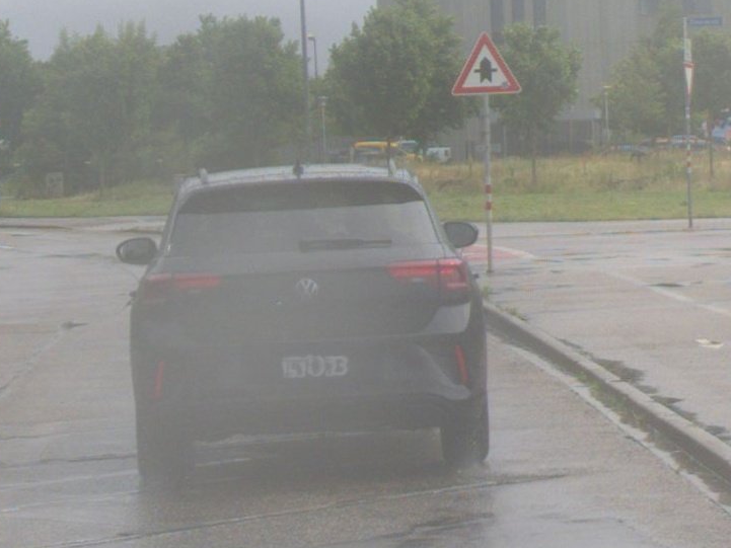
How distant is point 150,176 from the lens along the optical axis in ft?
53.7

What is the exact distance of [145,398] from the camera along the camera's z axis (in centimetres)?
1636

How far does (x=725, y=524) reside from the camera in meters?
14.4

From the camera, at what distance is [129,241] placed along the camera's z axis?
16291 millimetres

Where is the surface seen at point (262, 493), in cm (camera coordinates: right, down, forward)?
(-49, 103, 1640)

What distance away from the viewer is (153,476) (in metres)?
16.2

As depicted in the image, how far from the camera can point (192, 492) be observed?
1644 centimetres

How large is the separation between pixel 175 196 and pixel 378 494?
170cm

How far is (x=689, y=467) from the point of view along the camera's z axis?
55.4ft

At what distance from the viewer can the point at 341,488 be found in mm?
16609

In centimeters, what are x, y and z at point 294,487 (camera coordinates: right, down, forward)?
(-34, 101, 1647)

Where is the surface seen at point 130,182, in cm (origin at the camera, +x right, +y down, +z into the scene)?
(-110, -42, 1631)

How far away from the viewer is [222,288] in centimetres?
1638

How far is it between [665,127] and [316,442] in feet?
83.5
